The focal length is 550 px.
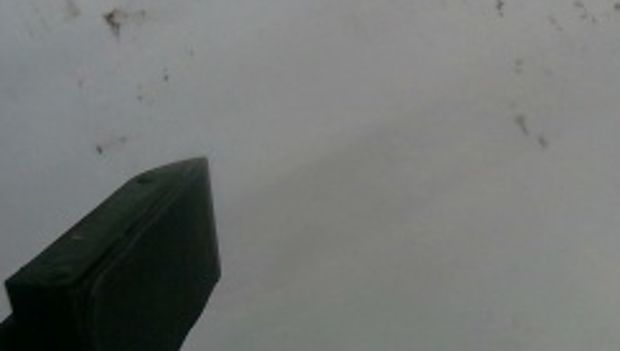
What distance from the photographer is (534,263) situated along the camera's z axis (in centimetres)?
18.9

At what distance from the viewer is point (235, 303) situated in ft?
0.628

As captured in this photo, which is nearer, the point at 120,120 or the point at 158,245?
the point at 158,245

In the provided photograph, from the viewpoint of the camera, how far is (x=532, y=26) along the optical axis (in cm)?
18.9

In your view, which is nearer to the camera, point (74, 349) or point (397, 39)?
point (74, 349)

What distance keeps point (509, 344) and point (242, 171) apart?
11.1 cm

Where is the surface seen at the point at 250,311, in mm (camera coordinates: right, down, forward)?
(-19, 45, 191)

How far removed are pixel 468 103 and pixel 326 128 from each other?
0.168ft

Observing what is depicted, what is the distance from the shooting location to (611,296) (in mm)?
189

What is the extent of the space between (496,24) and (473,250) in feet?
0.267

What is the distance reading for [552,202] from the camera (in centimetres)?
18.9

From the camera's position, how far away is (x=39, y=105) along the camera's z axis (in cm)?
19.2

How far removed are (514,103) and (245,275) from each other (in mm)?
111

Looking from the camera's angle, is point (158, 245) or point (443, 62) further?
point (443, 62)

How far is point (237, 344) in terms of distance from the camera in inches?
7.54

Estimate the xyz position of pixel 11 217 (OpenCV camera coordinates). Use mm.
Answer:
(-94, 13, 193)

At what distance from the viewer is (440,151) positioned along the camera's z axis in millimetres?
190

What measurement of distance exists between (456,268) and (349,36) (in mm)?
89

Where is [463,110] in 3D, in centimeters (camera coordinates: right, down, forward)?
(5.5, -2.3, 19.0)

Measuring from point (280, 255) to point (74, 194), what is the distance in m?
0.069

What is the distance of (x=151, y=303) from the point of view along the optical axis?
0.256ft
